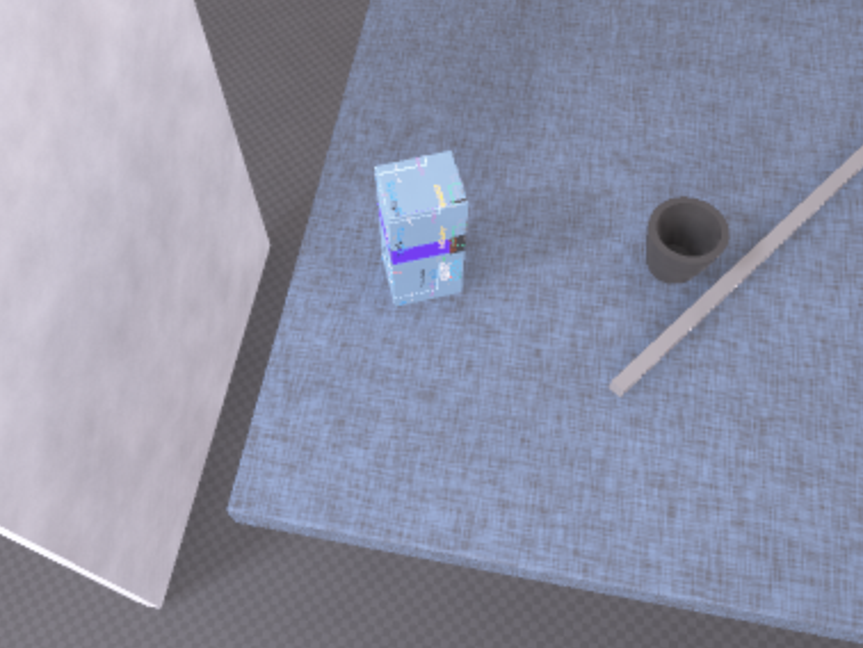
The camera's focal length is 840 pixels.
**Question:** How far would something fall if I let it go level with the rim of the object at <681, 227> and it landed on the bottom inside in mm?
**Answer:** 36 mm.

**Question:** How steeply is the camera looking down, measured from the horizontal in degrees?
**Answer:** 63°.

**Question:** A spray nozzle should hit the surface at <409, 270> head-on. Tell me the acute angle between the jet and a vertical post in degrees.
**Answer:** 90°.

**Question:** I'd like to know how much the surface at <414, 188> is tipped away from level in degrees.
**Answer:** 0°.

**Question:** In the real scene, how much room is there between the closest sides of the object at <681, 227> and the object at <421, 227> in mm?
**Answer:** 111 mm.

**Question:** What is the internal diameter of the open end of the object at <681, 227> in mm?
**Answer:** 38 mm.

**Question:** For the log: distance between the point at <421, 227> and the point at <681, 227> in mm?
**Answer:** 180 mm.

